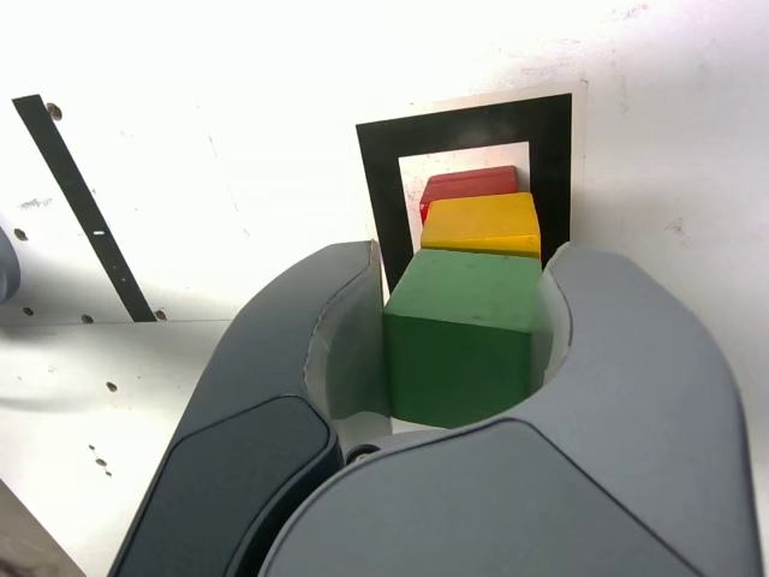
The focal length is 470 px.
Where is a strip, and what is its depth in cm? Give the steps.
Location: (78, 204)
Opposite edges: (25, 97), (145, 321)
Size in the image = √((145 - 25)² + (321 - 97)²) = 254 px
Physical size ≈ 14.9 cm
Depth = focal length · physical size / size in the image = 470 · 14.9 / 254 = 27.6 cm
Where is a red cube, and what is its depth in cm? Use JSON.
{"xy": [469, 185], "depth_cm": 20.7}
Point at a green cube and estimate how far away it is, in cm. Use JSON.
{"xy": [463, 349], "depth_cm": 11.7}
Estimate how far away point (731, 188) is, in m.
0.206
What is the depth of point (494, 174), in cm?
21.4
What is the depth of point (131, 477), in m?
0.445
